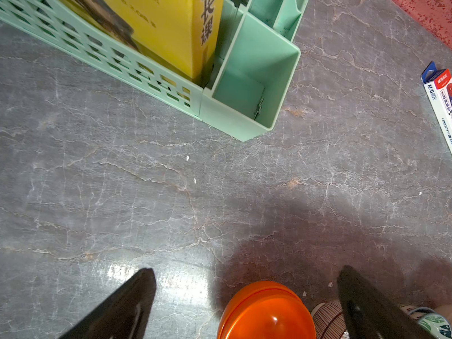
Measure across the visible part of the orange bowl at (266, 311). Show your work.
Physical size ≈ 9.5 cm
Edges: (224, 310), (308, 310)
Apparent size = 308 - 224 = 84 px
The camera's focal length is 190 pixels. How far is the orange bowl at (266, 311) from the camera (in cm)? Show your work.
Distance from the camera = focal length × physical size / apparent size = 190 × 9.5 / 84 = 21.5 cm
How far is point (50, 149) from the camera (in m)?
0.21
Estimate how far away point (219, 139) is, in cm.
25.6
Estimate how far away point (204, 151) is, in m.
0.25
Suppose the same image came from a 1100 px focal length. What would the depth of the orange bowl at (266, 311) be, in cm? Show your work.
Distance from the camera = focal length × physical size / apparent size = 1100 × 9.5 / 84 = 124.4 cm
